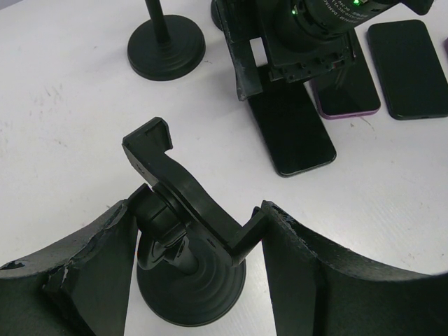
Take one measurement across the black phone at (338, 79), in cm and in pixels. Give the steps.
True size ≈ 7.6 cm
Edge pixels: (312, 89), (369, 69)
Apparent size = sqrt((369 - 312)^2 + (89 - 69)^2) = 60 px
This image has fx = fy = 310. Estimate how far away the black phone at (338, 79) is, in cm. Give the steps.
Distance = focal length * true size / apparent size = 310 * 7.6 / 60 = 39.3 cm
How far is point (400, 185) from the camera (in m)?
0.326
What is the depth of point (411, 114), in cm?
35.1
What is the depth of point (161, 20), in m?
0.392
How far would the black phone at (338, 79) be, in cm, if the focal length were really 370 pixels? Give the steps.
Distance = focal length * true size / apparent size = 370 * 7.6 / 60 = 46.9 cm
